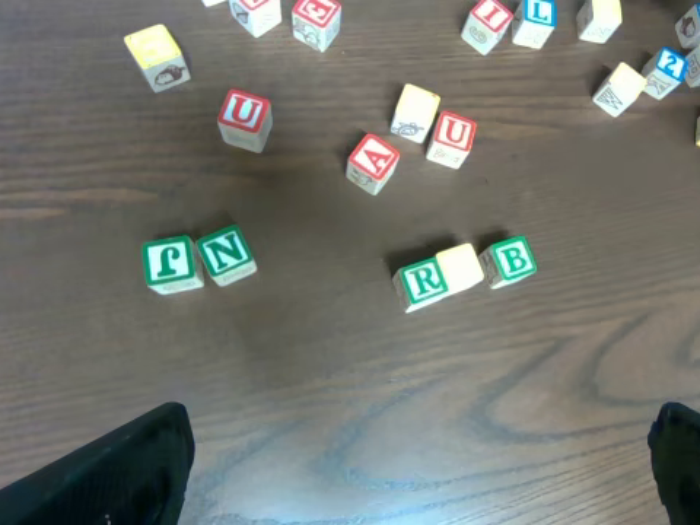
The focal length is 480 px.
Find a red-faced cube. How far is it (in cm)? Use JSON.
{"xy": [244, 121], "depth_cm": 34.1}
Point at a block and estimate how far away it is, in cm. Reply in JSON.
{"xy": [153, 45], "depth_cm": 34.1}
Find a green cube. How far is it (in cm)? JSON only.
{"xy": [225, 253], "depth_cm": 31.6}
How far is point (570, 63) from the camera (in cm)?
45.9
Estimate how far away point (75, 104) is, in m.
0.349
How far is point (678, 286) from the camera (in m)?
0.421
